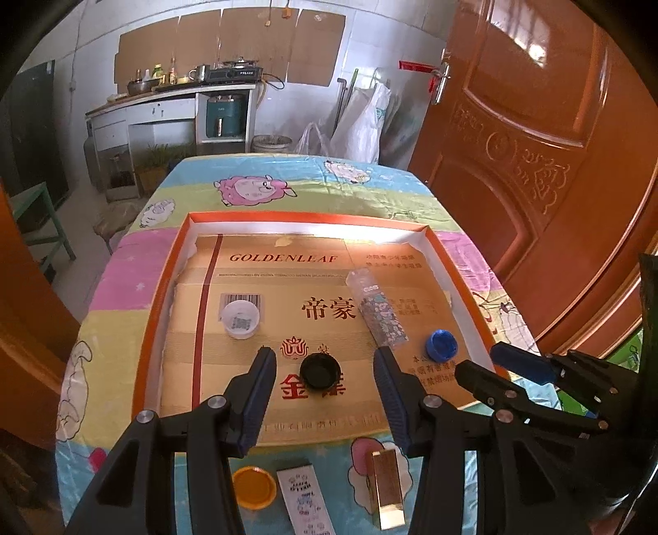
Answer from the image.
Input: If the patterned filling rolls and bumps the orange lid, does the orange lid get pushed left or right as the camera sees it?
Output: left
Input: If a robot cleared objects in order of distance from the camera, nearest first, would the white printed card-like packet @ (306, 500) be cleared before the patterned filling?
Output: yes
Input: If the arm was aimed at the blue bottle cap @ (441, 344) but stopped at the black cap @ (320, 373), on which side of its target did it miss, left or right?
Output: left
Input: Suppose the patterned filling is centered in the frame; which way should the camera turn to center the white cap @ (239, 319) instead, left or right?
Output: left
